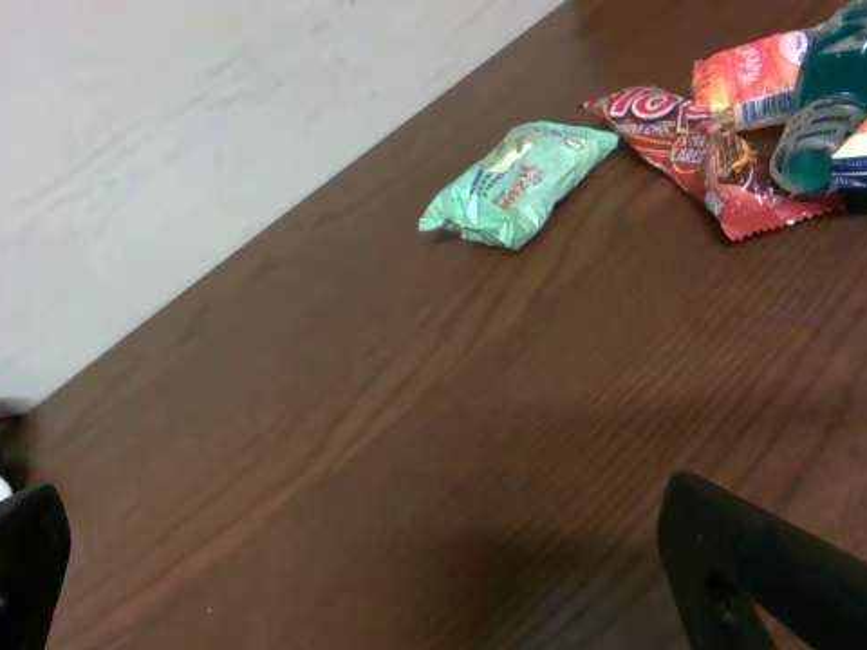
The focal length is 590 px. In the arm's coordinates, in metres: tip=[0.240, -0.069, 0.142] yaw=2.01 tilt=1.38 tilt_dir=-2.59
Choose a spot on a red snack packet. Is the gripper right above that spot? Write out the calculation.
Red snack packet: pixel (701, 154)
Going straight down, the gripper lands: below the picture
Gap right in the picture: about 0.150 m
Gap up in the picture: about 0.271 m
Picture right, in the arm's axes = (cos(yaw), sin(yaw)) = (cos(2.01), sin(2.01)) = (-0.425, 0.905)
Picture up, in the arm's axes = (-sin(yaw), cos(yaw)) = (-0.905, -0.425)
Move = gap right * picture right + gap up * picture up = 0.150 * (-0.425, 0.905) + 0.271 * (-0.905, -0.425) = (-0.309, 0.021) m
New position = tip + move = (0.240, -0.069) + (-0.309, 0.021) = (-0.069, -0.048) m
Distance to move = sqrt((-0.309)^2 + 0.021^2) = 0.310 m
Lined up (within 0.02 m)? 0.310 >= 0.02, so no
